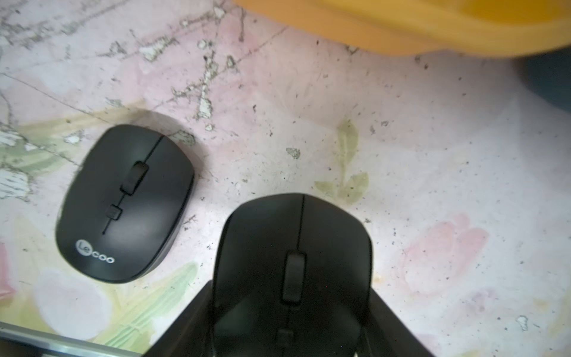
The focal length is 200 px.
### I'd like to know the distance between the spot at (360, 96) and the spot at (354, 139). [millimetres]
23

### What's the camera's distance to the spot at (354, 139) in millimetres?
124

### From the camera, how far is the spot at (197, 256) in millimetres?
144

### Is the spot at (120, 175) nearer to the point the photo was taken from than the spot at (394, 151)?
yes

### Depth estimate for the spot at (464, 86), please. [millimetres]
116

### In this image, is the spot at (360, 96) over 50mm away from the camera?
yes

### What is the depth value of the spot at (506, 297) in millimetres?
160

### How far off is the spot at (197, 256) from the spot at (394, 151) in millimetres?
149

